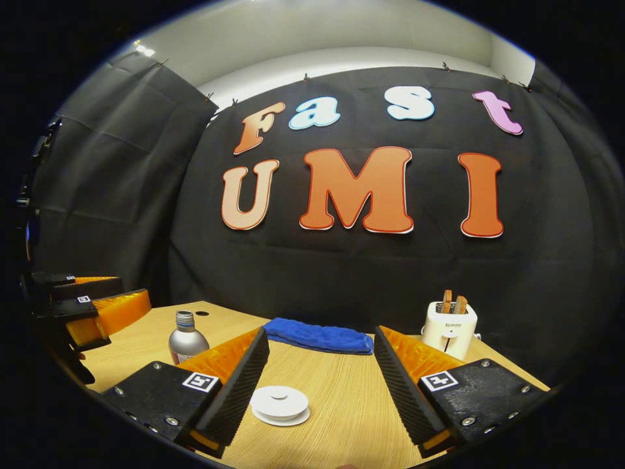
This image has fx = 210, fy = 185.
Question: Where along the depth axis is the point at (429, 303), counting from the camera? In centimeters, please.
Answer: Around 56.0cm

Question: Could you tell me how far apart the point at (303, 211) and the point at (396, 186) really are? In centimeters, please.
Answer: Around 34.0cm

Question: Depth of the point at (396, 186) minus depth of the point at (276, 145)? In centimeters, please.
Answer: Around -25.9cm

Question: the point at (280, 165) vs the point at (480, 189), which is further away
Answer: The point at (280, 165)

